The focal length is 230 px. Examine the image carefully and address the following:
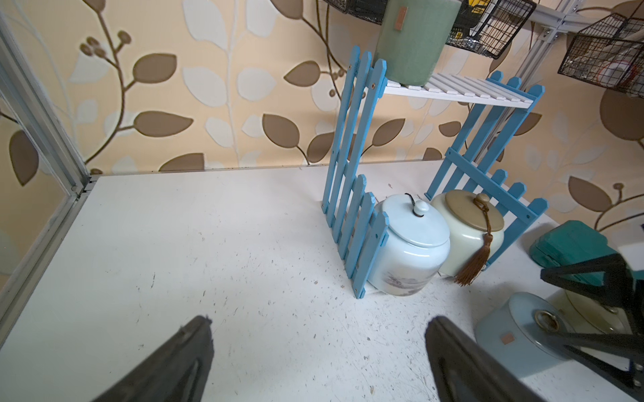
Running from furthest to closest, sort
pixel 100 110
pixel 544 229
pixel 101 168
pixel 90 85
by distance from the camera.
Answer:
pixel 544 229 > pixel 101 168 > pixel 100 110 > pixel 90 85

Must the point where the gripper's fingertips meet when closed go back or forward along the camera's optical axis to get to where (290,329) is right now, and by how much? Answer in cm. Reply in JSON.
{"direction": "forward", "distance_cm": 21.7}

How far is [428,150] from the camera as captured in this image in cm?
80.0

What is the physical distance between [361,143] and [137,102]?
0.442 m

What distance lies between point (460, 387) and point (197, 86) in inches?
21.72

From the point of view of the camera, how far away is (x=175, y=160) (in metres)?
0.524

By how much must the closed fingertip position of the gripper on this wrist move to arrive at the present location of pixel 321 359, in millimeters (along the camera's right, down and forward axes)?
(0, 145, 197)

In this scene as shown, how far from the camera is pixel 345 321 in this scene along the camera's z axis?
333mm

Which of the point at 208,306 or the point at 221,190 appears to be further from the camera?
the point at 221,190

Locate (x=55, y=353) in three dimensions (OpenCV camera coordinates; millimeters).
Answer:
(-300, 162, 252)

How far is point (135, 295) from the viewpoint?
30.9cm

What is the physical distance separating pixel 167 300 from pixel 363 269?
27.8 cm

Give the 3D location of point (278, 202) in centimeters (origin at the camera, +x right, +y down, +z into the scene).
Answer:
(-9.4, 0.6, 49.5)

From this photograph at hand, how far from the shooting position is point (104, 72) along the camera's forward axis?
1.296 ft

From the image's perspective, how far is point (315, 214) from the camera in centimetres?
48.7

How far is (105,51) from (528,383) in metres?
0.815

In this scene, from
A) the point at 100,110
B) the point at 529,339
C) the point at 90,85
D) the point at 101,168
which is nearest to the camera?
the point at 529,339

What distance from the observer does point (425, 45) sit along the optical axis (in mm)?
251

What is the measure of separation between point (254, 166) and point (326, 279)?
1.182ft

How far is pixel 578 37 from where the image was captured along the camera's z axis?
0.508m

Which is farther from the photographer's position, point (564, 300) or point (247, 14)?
point (247, 14)

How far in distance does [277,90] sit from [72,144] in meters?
0.419

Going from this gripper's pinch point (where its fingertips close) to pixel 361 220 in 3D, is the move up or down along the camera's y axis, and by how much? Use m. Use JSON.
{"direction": "up", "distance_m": 0.023}

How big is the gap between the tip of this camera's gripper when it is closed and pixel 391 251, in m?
0.223

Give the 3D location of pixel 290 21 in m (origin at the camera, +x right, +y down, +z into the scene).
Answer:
(-0.061, -0.327, 0.439)

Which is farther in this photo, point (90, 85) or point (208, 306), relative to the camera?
point (90, 85)

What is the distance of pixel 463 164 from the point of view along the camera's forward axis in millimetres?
476
